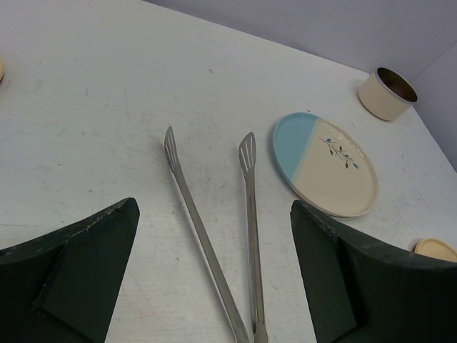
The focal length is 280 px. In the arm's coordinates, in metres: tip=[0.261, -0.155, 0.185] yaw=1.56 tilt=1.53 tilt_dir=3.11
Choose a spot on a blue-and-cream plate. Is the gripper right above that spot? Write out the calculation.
Blue-and-cream plate: pixel (321, 162)
Where the gripper would land: (150, 287)
Gap right in the picture: about 0.247 m
Gap up in the picture: about 0.222 m
Picture right, in the arm's axes = (cos(yaw), sin(yaw)) = (cos(1.56), sin(1.56)) = (0.011, 1.000)
Picture up, in the arm's axes = (-sin(yaw), cos(yaw)) = (-1.000, 0.011)
Move = gap right * picture right + gap up * picture up = 0.247 * (0.011, 1.000) + 0.222 * (-1.000, 0.011) = (-0.219, 0.249) m
Target = tip + move = (0.261, -0.155) + (-0.219, 0.249) = (0.042, 0.094) m
Length of the move = sqrt((-0.219)^2 + 0.249^2) = 0.332 m
Lined up (within 0.02 m)? 0.332 >= 0.02, so no
